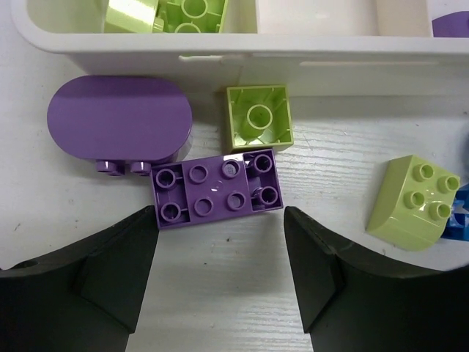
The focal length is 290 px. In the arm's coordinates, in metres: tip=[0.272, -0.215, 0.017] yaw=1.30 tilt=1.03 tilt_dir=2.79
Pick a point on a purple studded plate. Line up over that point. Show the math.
Purple studded plate: at (217, 187)
Spot straight below the gripper: (225, 211)
Offset right in the image ≈ -0.004 m
Offset up in the image ≈ 0.012 m
Image right, in the arm's axes = (cos(yaw), sin(yaw)) = (cos(1.30), sin(1.30)) = (0.267, 0.964)
Image up, in the arm's axes = (-sin(yaw), cos(yaw)) = (-0.964, 0.267)
Move = offset right × image right + offset up × image up = -0.004 × (0.267, 0.964) + 0.012 × (-0.964, 0.267) = (-0.013, -0.001) m
Goal = tip + move = (0.272, -0.215) + (-0.013, -0.001) = (0.259, -0.216) m
Length of the move = √((-0.013)² + (-0.001)²) = 0.013 m
Lined up already (within 0.02 m)? 0.013 < 0.02, so yes
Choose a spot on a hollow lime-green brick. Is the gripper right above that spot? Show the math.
Hollow lime-green brick: at (257, 117)
Spot straight below the gripper: (225, 211)
Offset right in the image ≈ 0.017 m
Offset up in the image ≈ 0.049 m
Image right, in the arm's axes = (cos(yaw), sin(yaw)) = (cos(1.30), sin(1.30)) = (0.267, 0.964)
Image up, in the arm's axes = (-sin(yaw), cos(yaw)) = (-0.964, 0.267)
Move = offset right × image right + offset up × image up = 0.017 × (0.267, 0.964) + 0.049 × (-0.964, 0.267) = (-0.043, 0.029) m
Goal = tip + move = (0.272, -0.215) + (-0.043, 0.029) = (0.229, -0.186) m
Length of the move = √((-0.043)² + 0.029²) = 0.052 m
Lined up (within 0.02 m)? 0.052 ≥ 0.02, so no
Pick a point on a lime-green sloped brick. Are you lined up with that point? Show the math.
Lime-green sloped brick: at (410, 202)
Spot straight below the gripper: (225, 211)
Offset right in the image ≈ 0.098 m
Offset up in the image ≈ 0.004 m
Image right, in the arm's axes = (cos(yaw), sin(yaw)) = (cos(1.30), sin(1.30)) = (0.267, 0.964)
Image up, in the arm's axes = (-sin(yaw), cos(yaw)) = (-0.964, 0.267)
Move = offset right × image right + offset up × image up = 0.098 × (0.267, 0.964) + 0.004 × (-0.964, 0.267) = (0.022, 0.096) m
Goal = tip + move = (0.272, -0.215) + (0.022, 0.096) = (0.294, -0.119) m
Length of the move = √(0.022² + 0.096²) = 0.098 m
Lined up (within 0.02 m)? 0.098 ≥ 0.02, so no
